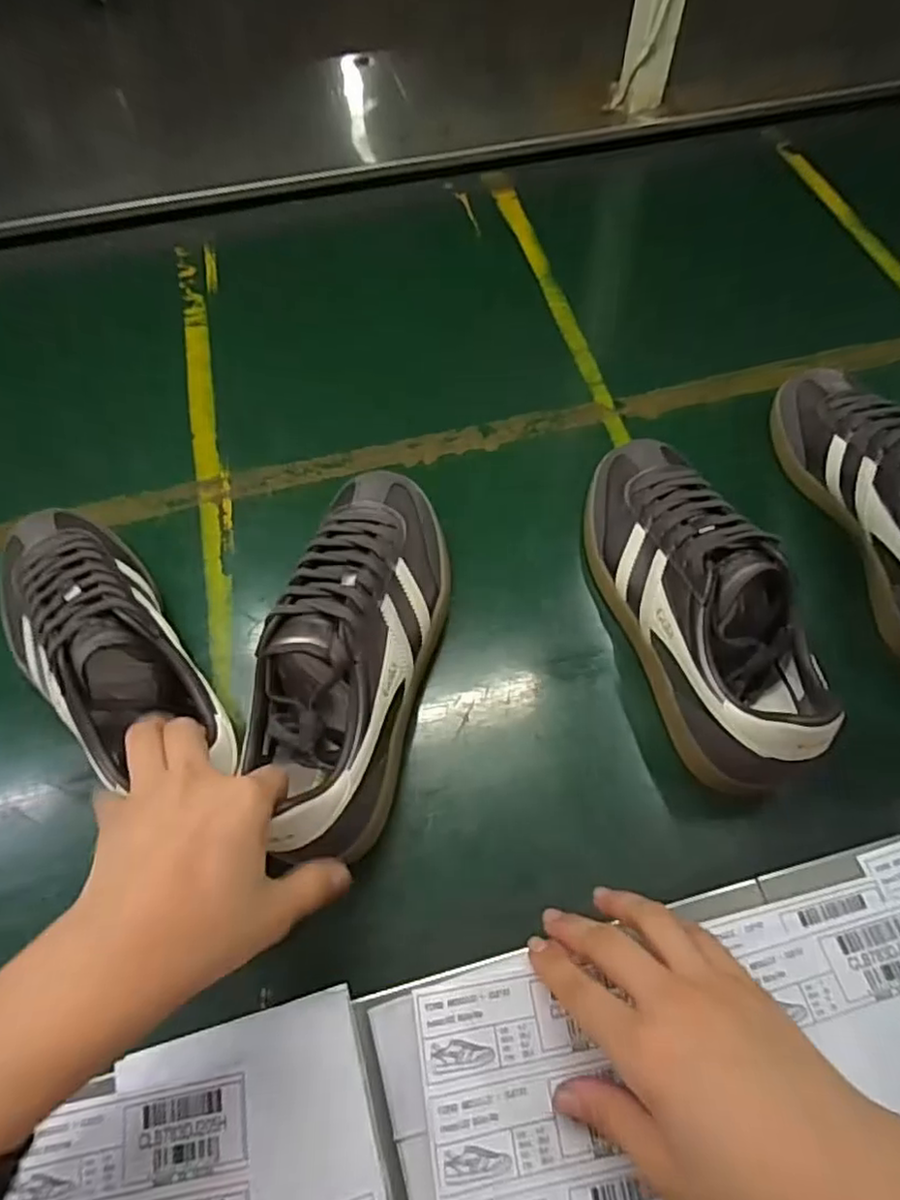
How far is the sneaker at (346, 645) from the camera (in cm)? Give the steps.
Edge pixels: (400, 474), (286, 865)
Actual span parallel to the image plane ≈ 25.5 cm
Span in pixels = √((400 - 286)² + (865 - 474)²) = 407 px
Focal length ≈ 660 px
Depth = focal length × actual span / span in pixels = 660 × 25.5 / 407 = 41.4 cm
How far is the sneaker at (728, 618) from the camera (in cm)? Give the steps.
Edge pixels: (620, 446), (784, 781)
Actual span parallel to the image plane ≈ 24.8 cm
Span in pixels = √((784 - 620)² + (781 - 446)²) = 373 px
Depth = focal length × actual span / span in pixels = 660 × 24.8 / 373 = 43.9 cm
